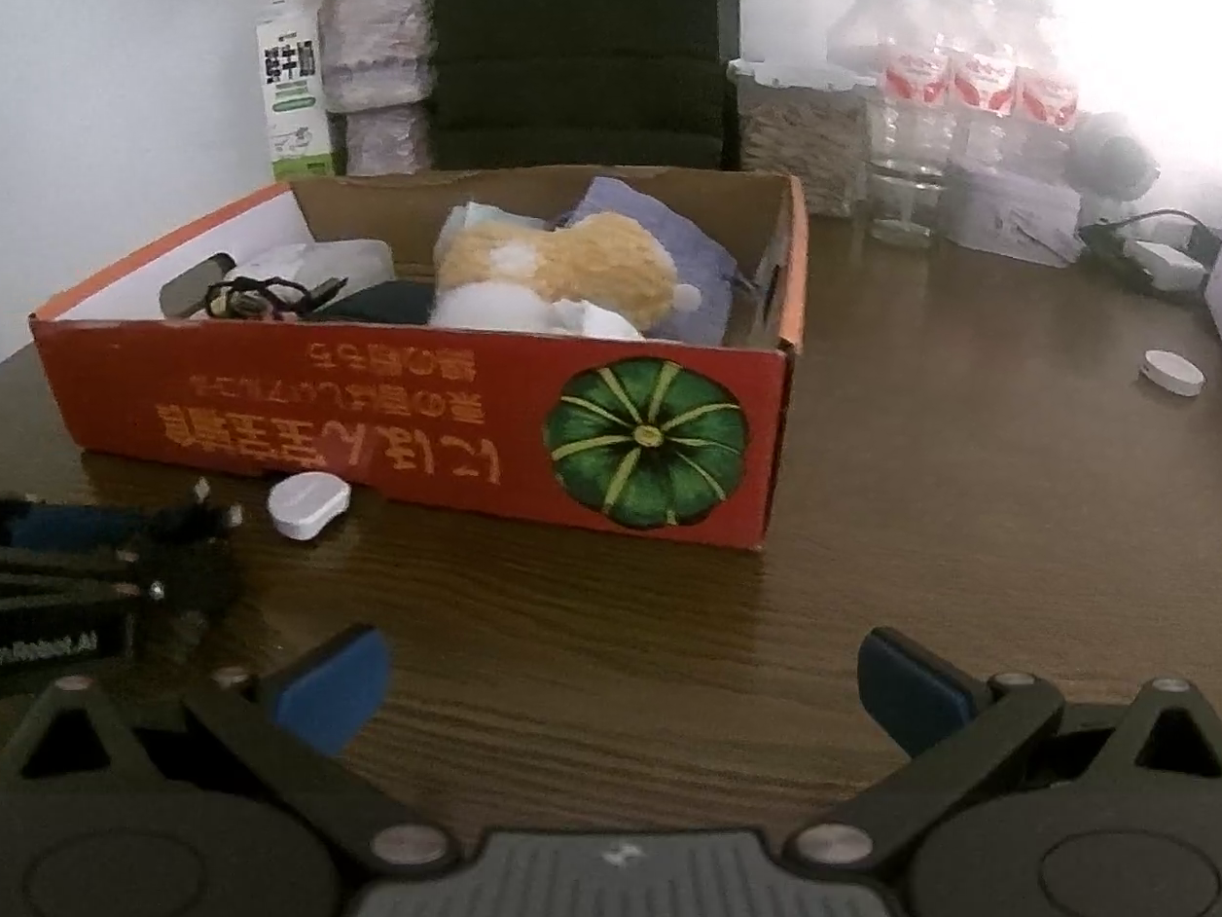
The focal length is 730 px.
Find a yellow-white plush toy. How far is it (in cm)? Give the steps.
Location: (610, 265)
Opposite edges: (438, 269), (676, 273)
Size in the image = √((676 − 438)² + (273 − 269)²) = 238 px
Real size ≈ 10.1 cm
Depth = focal length × real size ÷ size in the image = 730 × 10.1 ÷ 238 = 31.0 cm
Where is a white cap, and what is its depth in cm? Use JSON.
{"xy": [1167, 370], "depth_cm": 32.3}
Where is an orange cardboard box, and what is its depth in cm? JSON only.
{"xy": [659, 440], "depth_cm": 20.8}
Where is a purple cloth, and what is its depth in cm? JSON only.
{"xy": [701, 260], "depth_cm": 36.3}
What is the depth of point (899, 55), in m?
0.512
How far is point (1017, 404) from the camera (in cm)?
30.7
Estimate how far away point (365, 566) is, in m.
0.224
